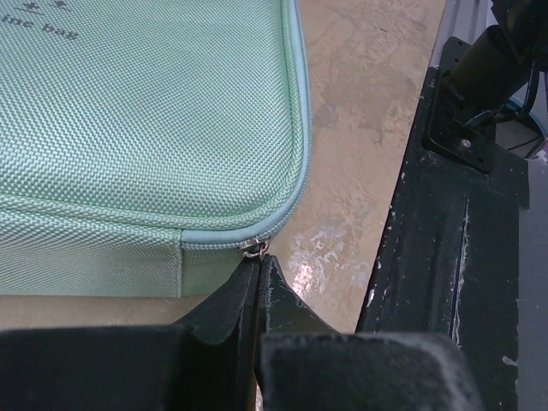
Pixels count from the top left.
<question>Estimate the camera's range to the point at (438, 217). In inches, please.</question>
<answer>10.7 inches</answer>
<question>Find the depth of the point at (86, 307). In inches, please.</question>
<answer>7.0 inches</answer>
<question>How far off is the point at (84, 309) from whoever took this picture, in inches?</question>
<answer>6.9 inches</answer>
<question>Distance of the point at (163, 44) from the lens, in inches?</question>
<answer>6.4 inches</answer>
